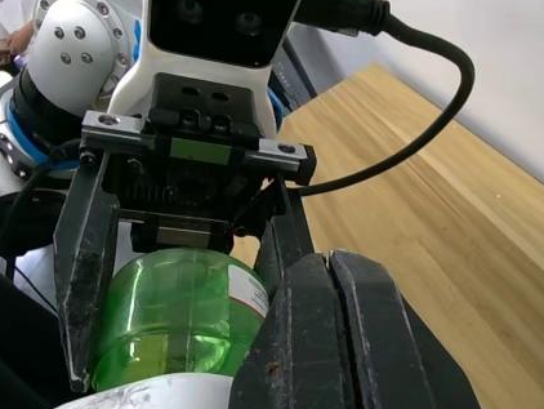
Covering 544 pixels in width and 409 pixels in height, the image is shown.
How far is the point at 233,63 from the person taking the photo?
0.167m

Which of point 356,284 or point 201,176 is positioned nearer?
point 356,284

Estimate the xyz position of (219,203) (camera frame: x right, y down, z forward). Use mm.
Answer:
(-18, 0, 178)

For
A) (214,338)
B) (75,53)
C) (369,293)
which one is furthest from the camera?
(75,53)

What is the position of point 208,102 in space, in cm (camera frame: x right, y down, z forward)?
(-2.1, -3.3, 16.6)

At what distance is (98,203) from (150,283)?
0.033 m

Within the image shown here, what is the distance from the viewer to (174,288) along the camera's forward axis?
0.399ft

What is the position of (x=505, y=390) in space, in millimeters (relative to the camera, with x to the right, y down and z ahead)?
(149, 118, 314)

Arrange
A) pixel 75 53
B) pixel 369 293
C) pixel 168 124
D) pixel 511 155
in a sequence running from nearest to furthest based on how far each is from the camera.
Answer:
1. pixel 369 293
2. pixel 168 124
3. pixel 75 53
4. pixel 511 155

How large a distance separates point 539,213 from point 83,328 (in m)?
0.379

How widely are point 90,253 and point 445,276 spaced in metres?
0.325

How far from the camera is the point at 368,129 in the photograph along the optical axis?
0.589 meters

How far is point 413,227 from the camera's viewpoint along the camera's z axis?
1.457 feet

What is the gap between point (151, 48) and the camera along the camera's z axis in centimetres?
16.3

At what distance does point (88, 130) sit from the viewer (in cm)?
15.3

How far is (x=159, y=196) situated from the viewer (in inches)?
6.75

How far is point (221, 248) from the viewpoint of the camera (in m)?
0.181

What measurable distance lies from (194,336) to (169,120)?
0.071m

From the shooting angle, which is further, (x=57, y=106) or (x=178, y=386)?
(x=57, y=106)

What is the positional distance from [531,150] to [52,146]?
0.377 meters

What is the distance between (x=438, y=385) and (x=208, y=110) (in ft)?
0.393

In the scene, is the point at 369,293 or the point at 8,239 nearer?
the point at 369,293

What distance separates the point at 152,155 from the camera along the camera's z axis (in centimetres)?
15.9
